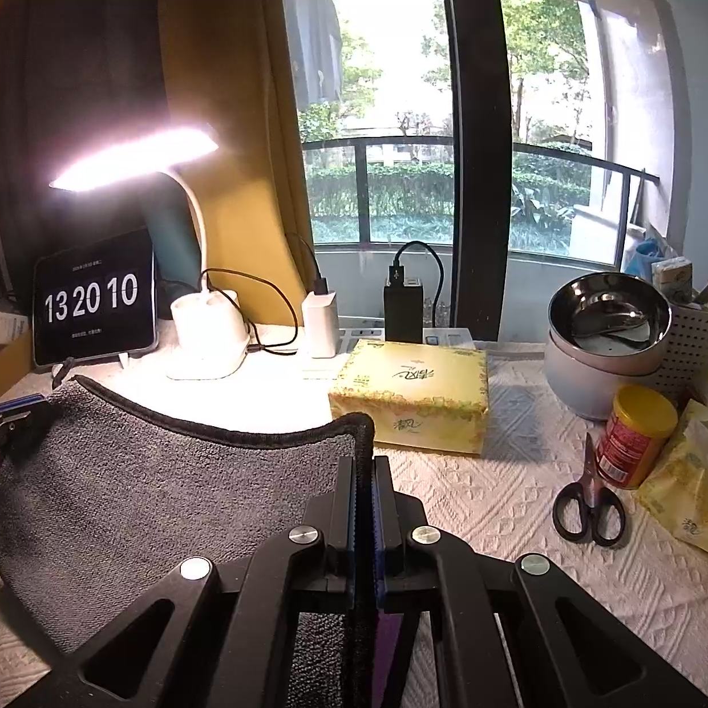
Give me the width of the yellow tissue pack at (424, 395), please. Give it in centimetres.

11.6 centimetres.

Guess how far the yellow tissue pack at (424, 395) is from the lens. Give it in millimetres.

251 millimetres.

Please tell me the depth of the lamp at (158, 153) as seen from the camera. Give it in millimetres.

198 millimetres.

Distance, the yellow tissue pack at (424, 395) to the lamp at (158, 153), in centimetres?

27.9 centimetres.

